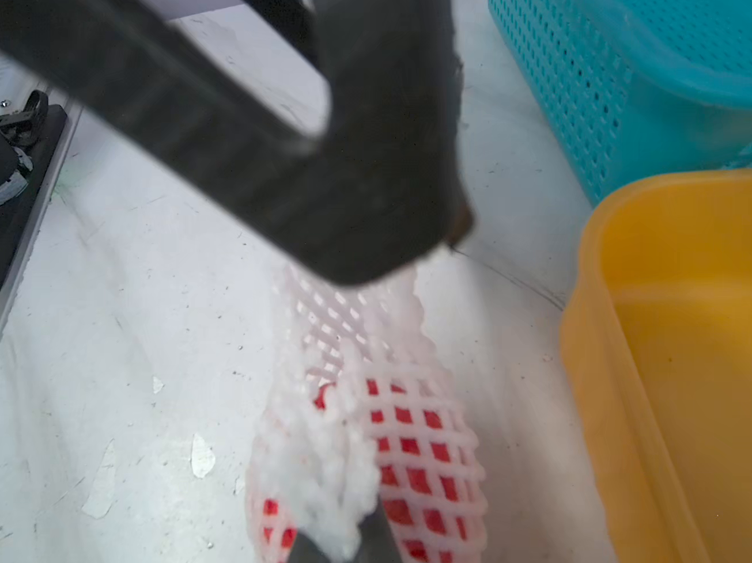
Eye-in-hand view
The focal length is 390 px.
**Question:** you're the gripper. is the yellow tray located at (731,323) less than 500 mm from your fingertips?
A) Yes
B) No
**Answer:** A) Yes

